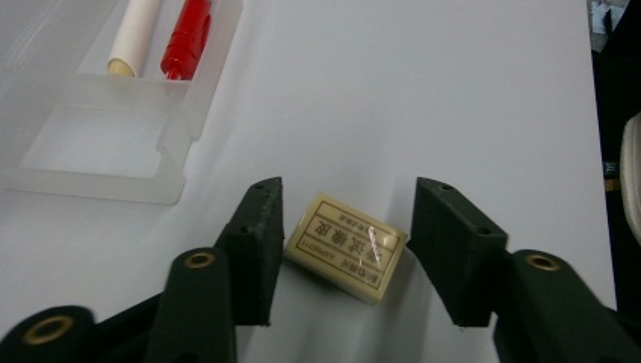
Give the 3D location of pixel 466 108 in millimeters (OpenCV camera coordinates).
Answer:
(63, -32, 142)

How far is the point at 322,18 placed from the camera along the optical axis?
17.0cm

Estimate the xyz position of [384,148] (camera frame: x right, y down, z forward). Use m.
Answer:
(0.026, -0.013, 0.133)

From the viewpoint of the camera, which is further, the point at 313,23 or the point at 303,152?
the point at 313,23

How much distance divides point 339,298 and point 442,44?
0.425 feet

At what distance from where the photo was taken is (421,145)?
0.134m

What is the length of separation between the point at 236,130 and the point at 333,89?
47 mm

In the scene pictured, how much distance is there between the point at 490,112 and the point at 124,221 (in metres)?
0.153

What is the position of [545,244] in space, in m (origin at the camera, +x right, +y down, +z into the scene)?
(0.079, 0.022, 0.115)

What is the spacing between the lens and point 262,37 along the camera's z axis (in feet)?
0.539

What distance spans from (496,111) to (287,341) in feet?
0.407

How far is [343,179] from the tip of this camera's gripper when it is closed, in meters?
0.016

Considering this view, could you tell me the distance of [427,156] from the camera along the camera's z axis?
0.431ft

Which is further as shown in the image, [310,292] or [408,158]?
[408,158]

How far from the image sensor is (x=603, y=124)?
263 mm

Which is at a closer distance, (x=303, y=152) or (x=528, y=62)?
(x=303, y=152)

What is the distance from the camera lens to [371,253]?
0.100 m

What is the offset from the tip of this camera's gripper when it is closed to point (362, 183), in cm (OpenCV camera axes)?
(0.6, -0.7, 1.3)

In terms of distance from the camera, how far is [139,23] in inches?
6.01

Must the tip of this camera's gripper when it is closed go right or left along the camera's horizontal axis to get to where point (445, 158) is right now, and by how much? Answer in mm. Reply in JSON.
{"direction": "right", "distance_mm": 40}

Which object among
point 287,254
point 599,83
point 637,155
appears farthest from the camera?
point 599,83

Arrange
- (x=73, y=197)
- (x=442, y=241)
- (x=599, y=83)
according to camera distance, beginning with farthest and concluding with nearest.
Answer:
(x=599, y=83) > (x=73, y=197) > (x=442, y=241)

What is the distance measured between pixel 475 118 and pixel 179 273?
129 mm

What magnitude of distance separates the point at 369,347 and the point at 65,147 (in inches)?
5.57

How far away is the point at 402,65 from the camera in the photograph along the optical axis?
154 millimetres

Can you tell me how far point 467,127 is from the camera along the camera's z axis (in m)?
0.137

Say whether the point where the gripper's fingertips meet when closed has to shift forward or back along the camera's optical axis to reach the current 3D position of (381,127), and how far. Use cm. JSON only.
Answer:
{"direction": "forward", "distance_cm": 2.4}
